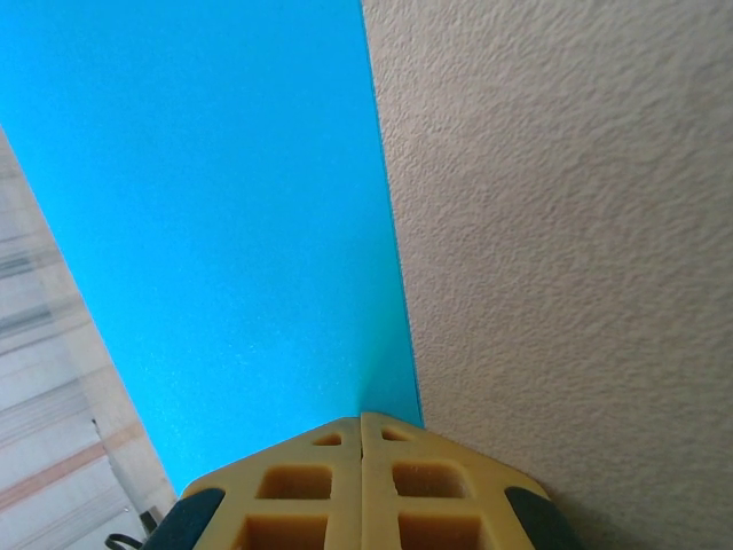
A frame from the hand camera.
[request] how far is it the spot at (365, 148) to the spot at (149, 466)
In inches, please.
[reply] 15.6 in
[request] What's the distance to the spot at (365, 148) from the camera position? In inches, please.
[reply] 2.5 in
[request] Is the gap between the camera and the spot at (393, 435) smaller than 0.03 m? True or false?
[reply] False
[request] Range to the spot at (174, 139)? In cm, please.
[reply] 10.0 cm
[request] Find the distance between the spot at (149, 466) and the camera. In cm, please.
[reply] 37.1 cm
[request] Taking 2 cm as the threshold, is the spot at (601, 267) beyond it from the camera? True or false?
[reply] True
